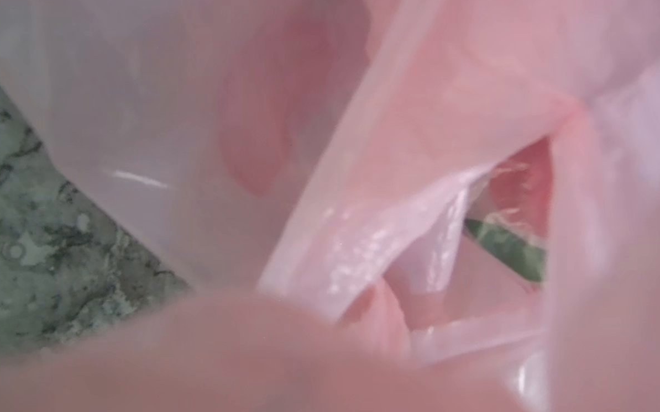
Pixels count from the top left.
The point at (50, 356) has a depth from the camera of 111mm.
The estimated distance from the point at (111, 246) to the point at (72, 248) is 11mm.
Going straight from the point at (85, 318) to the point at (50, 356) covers 14mm.
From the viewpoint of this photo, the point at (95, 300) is 111mm away.
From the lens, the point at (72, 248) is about 109mm away.
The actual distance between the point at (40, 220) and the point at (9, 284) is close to 19mm.
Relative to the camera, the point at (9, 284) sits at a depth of 108mm.
